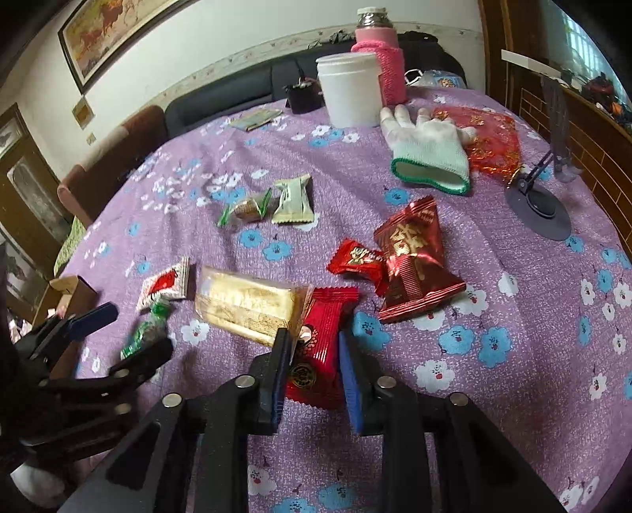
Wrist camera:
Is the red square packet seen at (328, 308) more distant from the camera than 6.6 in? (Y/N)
N

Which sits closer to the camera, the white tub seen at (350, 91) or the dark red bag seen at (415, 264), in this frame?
dark red bag

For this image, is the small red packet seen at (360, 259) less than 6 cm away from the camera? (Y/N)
N

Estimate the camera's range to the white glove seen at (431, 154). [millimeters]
180

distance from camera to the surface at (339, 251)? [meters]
0.155

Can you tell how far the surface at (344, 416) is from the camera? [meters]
0.108

